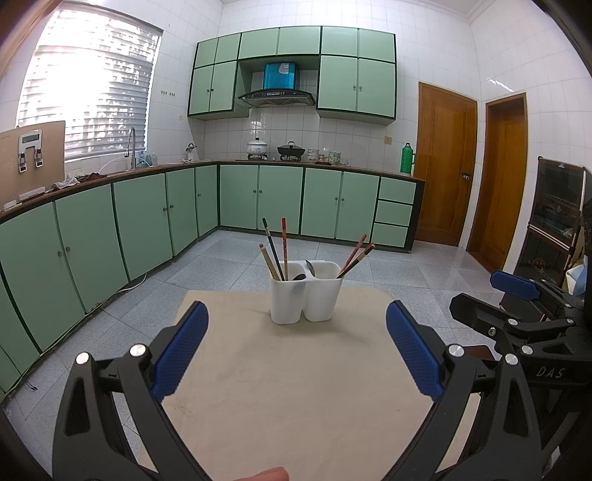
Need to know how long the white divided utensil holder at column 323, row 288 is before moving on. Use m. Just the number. 0.14
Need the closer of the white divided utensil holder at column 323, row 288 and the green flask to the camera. white divided utensil holder
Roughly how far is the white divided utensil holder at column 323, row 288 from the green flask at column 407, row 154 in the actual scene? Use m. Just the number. 2.15
